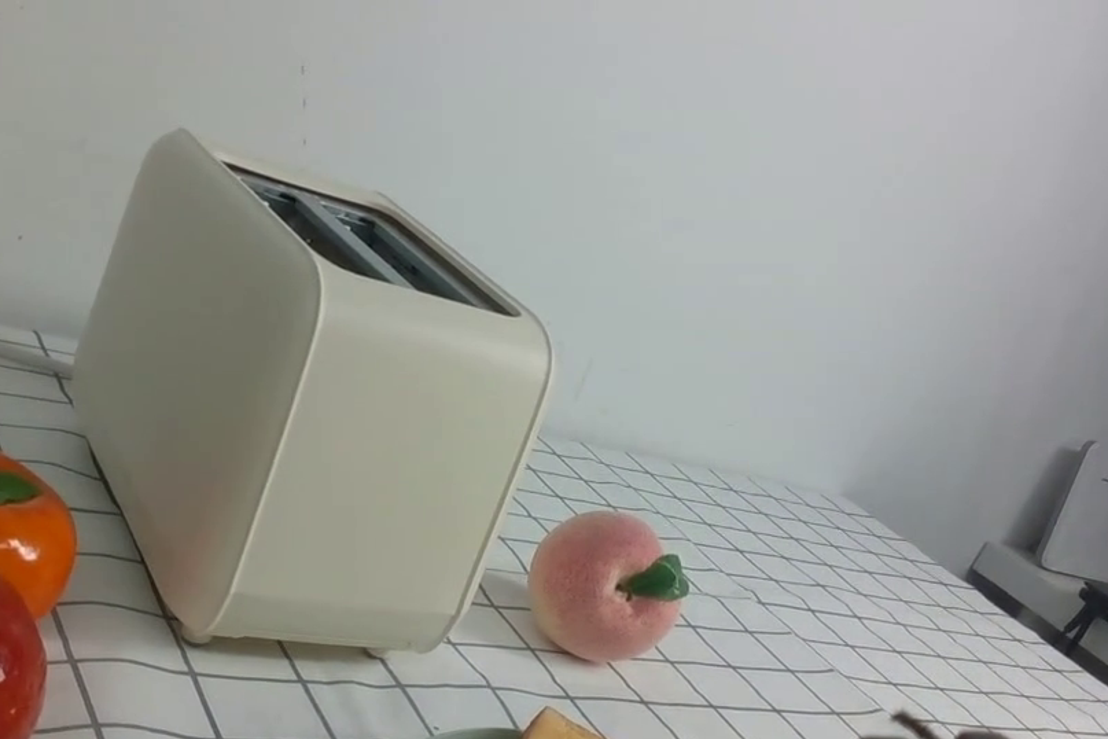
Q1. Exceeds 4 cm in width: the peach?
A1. yes

